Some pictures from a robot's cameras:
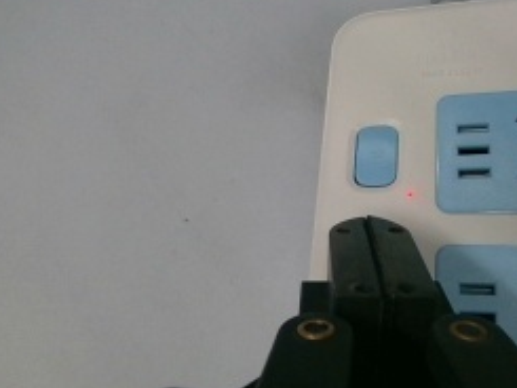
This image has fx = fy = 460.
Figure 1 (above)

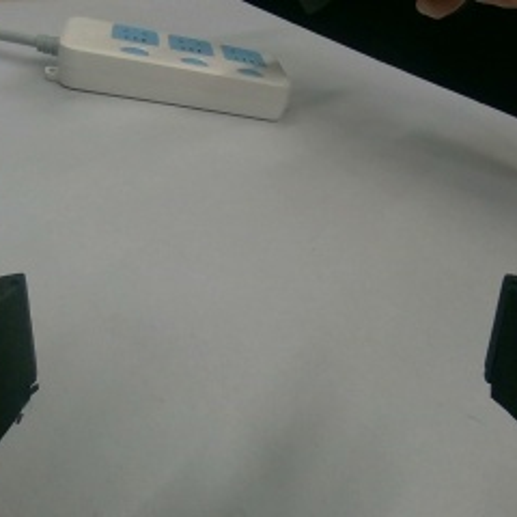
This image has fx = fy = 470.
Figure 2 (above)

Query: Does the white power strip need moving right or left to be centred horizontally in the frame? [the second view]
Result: right
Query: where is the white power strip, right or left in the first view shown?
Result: right
